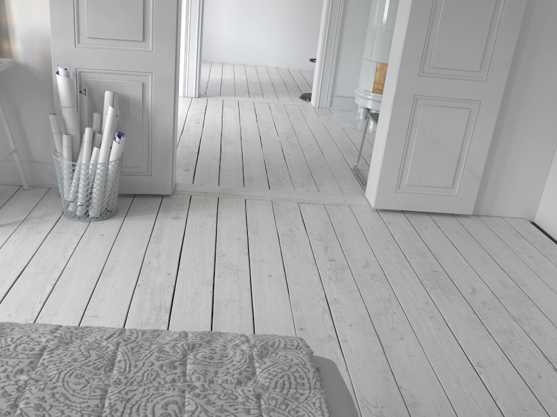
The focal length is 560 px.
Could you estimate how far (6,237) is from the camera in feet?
9.22

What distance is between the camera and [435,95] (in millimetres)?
3393

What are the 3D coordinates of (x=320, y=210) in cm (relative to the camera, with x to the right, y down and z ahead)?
(27, 1, 359)

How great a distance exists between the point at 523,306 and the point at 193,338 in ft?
6.63

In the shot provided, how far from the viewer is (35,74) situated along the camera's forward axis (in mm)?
3222

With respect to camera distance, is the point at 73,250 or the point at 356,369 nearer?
the point at 356,369

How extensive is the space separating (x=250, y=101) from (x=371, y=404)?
16.1 feet

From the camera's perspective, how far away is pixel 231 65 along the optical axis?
28.9 ft

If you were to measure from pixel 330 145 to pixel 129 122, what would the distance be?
2.22 m

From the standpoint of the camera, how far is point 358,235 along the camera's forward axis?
3.29 meters

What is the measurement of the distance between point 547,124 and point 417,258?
134cm

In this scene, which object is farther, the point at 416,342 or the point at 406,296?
the point at 406,296

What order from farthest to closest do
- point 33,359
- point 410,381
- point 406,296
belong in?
point 406,296, point 410,381, point 33,359

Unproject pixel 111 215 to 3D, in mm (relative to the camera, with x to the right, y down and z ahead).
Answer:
(-950, 41, 3172)

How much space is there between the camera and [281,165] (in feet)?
14.3

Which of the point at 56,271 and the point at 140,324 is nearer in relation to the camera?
the point at 140,324

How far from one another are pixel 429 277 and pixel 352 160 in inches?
77.2

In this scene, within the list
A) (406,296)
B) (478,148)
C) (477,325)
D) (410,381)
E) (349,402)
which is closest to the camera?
(349,402)

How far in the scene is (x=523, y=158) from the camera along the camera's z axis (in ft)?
12.1

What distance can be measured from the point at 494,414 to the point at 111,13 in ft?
8.70

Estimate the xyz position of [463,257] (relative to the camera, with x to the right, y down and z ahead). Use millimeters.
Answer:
(1034, 275, 3164)

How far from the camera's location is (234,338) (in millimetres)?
1281

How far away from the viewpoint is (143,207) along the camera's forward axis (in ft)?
11.0
